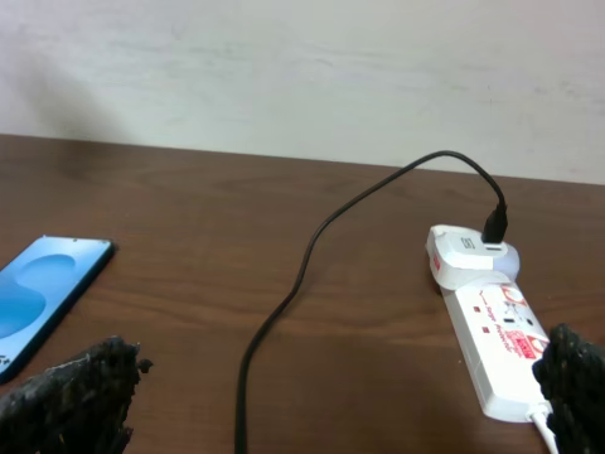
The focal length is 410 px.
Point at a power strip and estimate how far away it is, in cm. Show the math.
Pixel: (502, 336)
Edges: (462, 228), (533, 422)
Size in pixels = √((533 − 462)² + (422 − 228)²) = 207 px
Actual size ≈ 16.2 cm
Depth = focal length × actual size ÷ size in pixels = 410 × 16.2 ÷ 207 = 32.1 cm
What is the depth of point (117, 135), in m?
0.607
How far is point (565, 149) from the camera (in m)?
0.608
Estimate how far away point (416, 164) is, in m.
0.589
